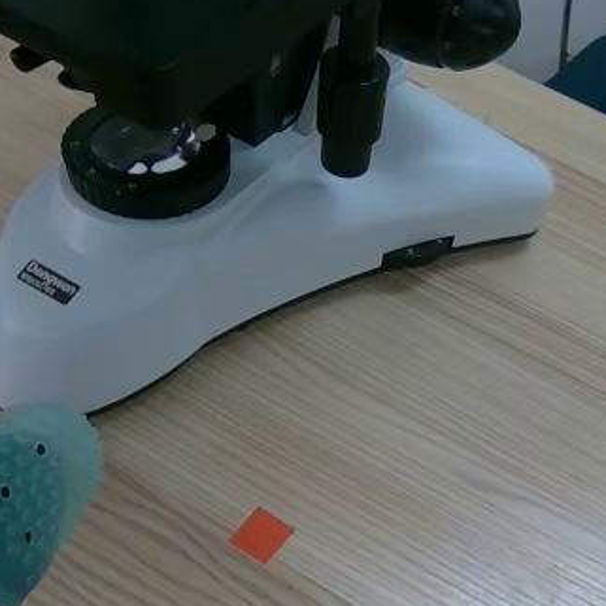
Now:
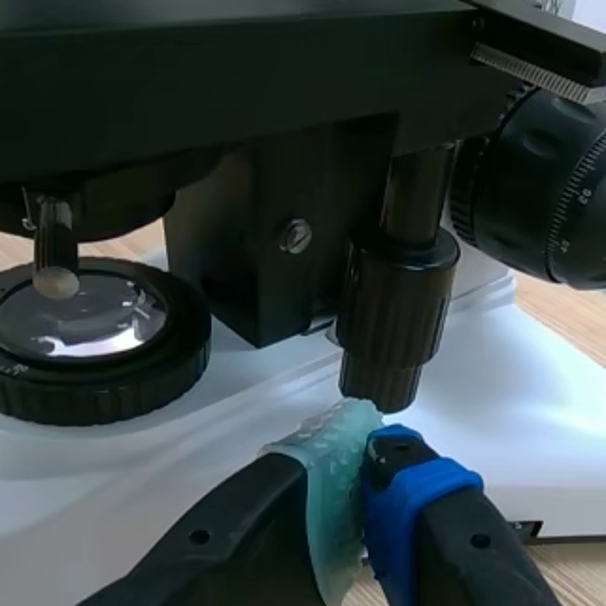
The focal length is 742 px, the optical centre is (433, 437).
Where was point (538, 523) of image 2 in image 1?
[452, 238]
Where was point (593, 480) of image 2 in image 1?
[483, 201]
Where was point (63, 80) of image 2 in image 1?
[241, 40]
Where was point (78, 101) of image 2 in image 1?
[245, 47]
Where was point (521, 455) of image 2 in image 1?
[435, 192]
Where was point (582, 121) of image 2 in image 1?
out of view
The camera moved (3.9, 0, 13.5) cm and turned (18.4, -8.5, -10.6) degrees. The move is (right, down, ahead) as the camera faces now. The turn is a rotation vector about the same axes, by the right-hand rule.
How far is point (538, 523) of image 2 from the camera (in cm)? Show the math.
In image 1: (452, 238)
Lens distortion: small
Corrected for the turn = (452, 238) rotated by (-18.4, 8.5, 10.6) degrees = (575, 496)
Parallax in x = 575 - 538 = 37 px
Pixels from centre = 575 - 433 = 142 px
Depth = (focal length * move right - pixels from centre * move ahead) / parallax = (742 * 3.9 - 142 * 13.5) / 37 = (2893.8 - 1917) / 37 = 976.8 / 37 = 26.4 cm
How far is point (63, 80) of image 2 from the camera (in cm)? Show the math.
In image 1: (241, 40)
Lens distortion: too large to triangulate
Depth: about 8.8 cm
